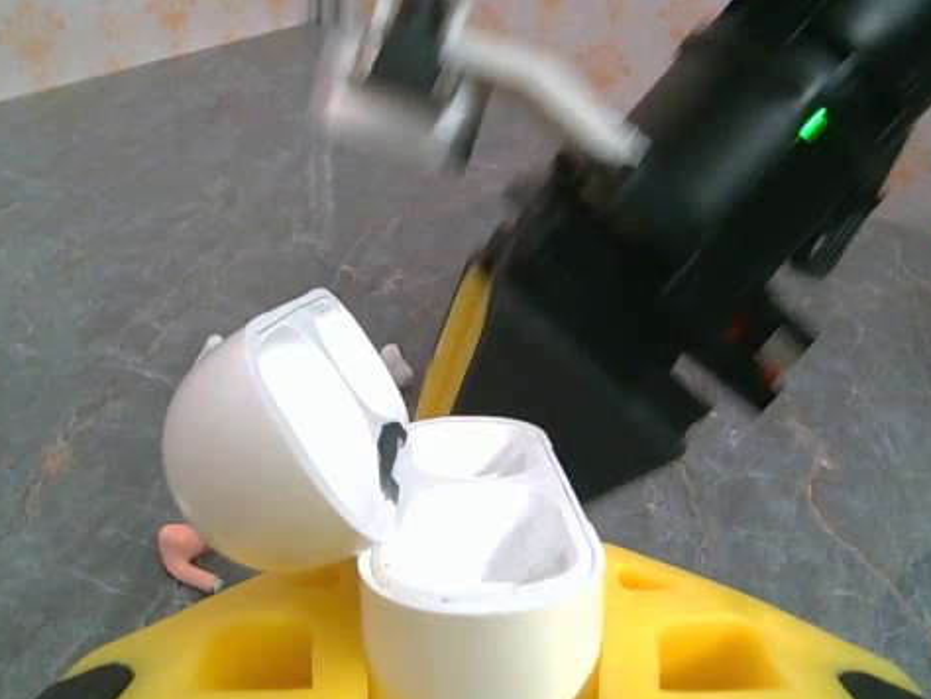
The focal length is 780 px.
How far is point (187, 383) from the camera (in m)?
0.063
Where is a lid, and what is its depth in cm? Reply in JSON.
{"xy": [287, 423], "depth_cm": 5.7}
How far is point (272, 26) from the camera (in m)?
0.850
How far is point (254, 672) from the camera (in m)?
0.069
